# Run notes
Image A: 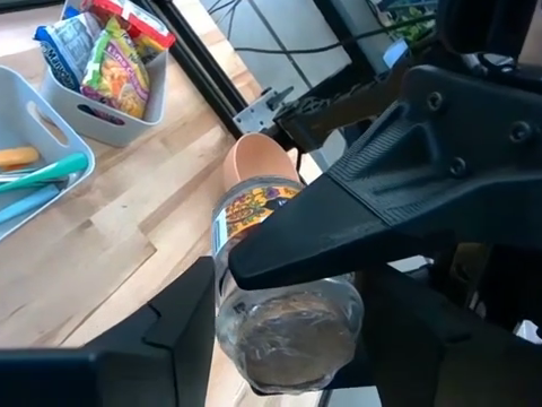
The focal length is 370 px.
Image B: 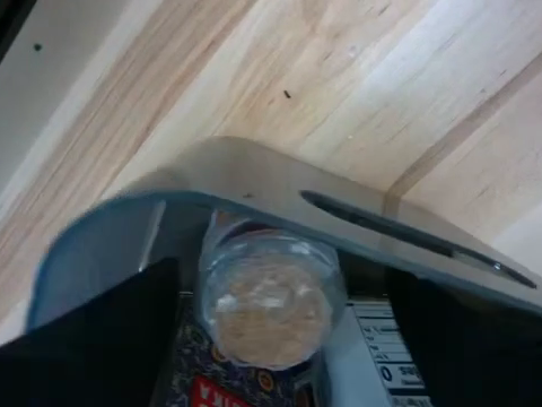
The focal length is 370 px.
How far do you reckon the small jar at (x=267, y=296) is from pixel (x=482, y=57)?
11.3 centimeters
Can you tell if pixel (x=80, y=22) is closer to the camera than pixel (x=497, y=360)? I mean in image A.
no
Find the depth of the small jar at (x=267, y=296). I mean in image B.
7.9 centimeters
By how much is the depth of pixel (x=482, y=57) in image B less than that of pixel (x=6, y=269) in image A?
22.6 centimeters
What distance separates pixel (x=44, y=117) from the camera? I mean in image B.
12.8 centimeters
